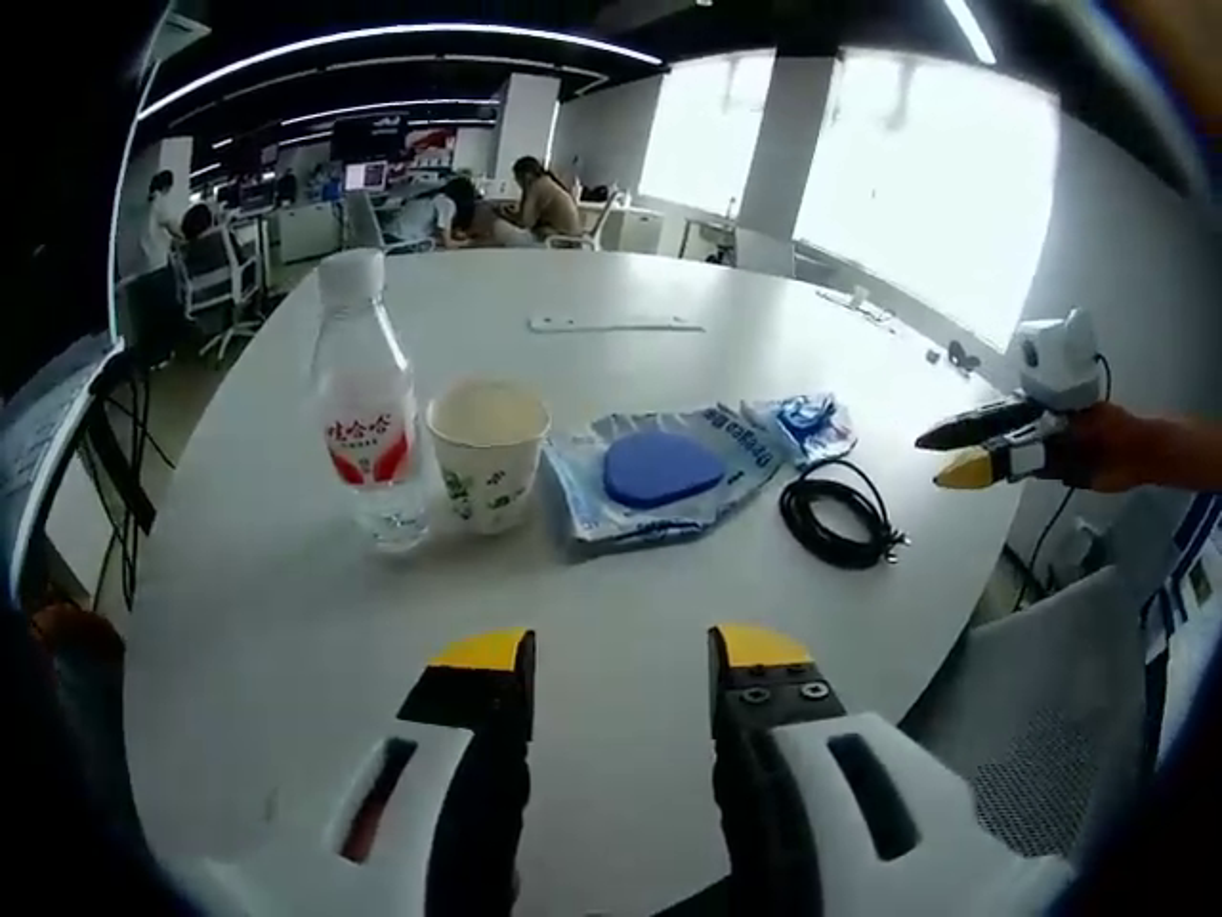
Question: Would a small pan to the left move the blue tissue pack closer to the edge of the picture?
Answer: Yes

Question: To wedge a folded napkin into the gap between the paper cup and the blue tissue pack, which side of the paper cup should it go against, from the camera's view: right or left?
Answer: Right

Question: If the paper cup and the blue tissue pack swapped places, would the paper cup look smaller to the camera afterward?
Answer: Yes

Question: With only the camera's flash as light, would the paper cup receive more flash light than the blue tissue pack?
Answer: Yes

